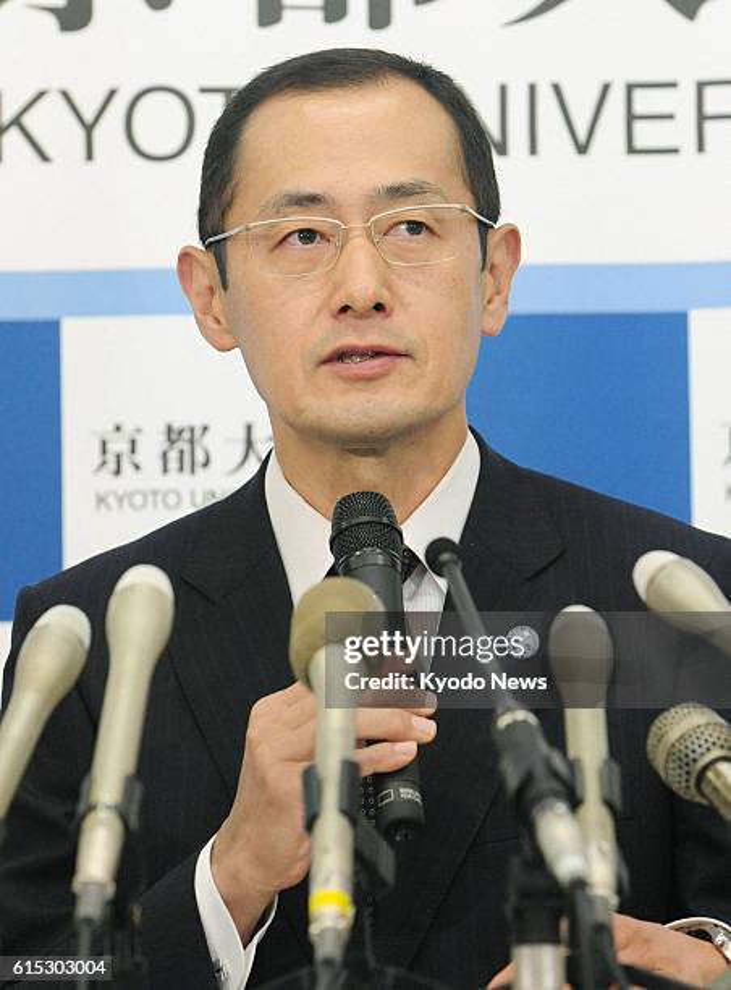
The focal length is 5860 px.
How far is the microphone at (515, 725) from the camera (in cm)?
263.8
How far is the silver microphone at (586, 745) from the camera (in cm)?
268.7
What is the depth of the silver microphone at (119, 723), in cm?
267.5
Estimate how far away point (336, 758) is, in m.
2.649
